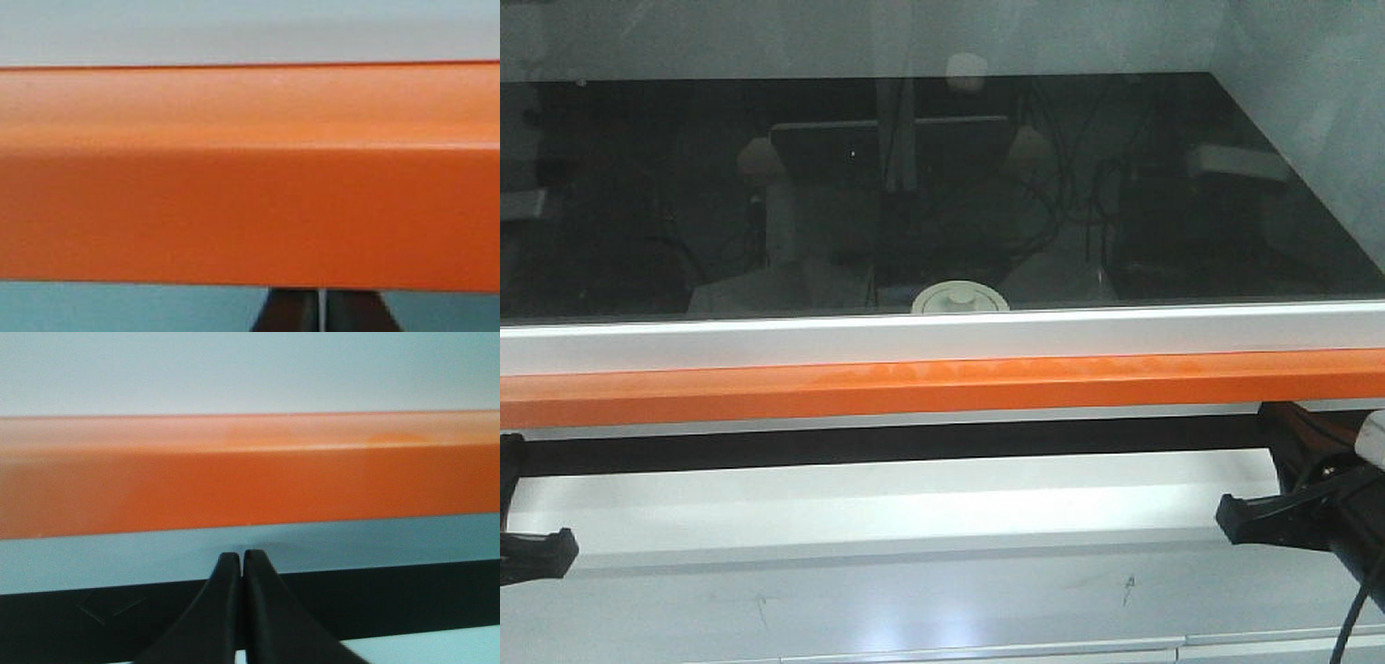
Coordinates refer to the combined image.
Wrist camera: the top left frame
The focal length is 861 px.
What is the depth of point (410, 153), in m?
0.106
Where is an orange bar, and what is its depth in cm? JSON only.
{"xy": [316, 173], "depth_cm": 10.8}
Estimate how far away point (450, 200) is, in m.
0.107
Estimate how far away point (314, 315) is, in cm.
10.6
